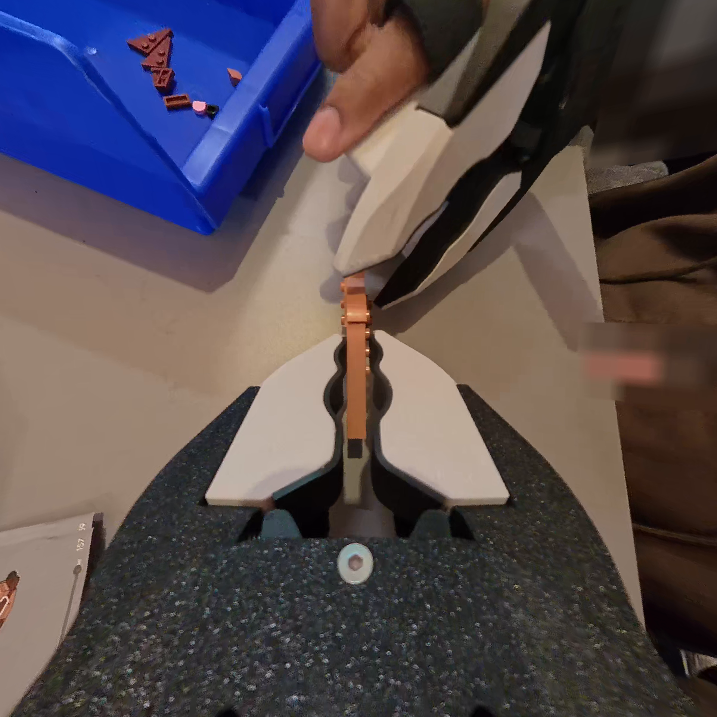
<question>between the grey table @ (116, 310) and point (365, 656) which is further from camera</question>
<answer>Between the grey table @ (116, 310) and point (365, 656), the greater distance from the camera belongs to the grey table @ (116, 310).</answer>
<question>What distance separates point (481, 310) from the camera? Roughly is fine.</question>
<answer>Seen from the camera, point (481, 310) lies at a depth of 19 cm.</answer>
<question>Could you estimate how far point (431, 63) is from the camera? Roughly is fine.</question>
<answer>The z-distance from the camera to point (431, 63) is 9 cm.</answer>
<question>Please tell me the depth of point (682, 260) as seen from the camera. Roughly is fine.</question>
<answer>Looking through the camera, point (682, 260) is about 21 cm away.</answer>
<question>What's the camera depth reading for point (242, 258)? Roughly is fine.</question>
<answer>In this image, the depth of point (242, 258) is roughly 18 cm.</answer>
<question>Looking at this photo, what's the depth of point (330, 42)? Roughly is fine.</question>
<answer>From the viewpoint of this photo, point (330, 42) is 11 cm away.</answer>
